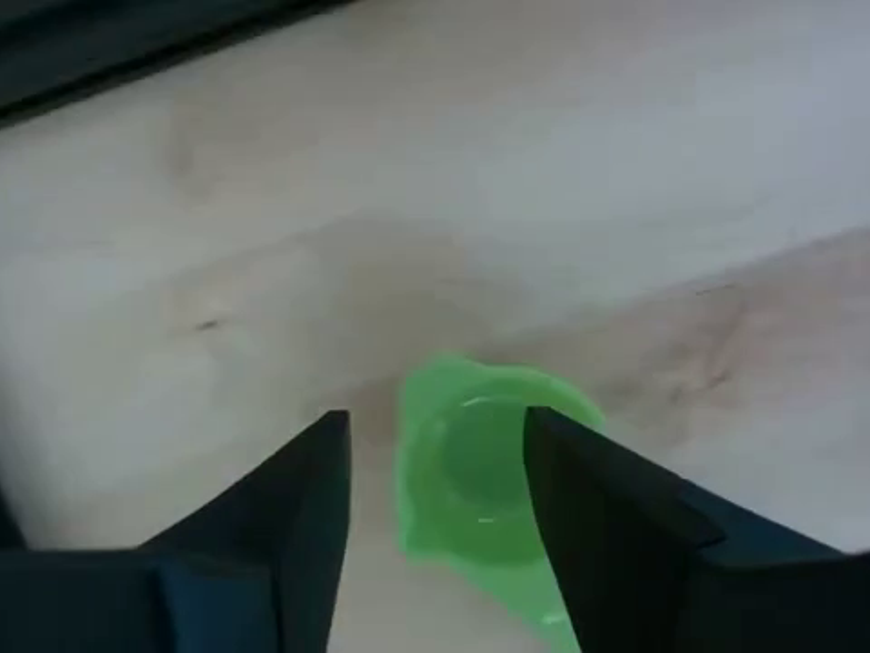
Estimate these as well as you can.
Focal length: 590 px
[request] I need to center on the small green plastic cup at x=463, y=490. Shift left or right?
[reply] My answer: right.
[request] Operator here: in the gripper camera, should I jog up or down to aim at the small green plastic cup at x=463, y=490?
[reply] Should be down.
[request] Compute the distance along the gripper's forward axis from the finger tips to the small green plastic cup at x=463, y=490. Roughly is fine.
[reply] I'd say 1 inch.
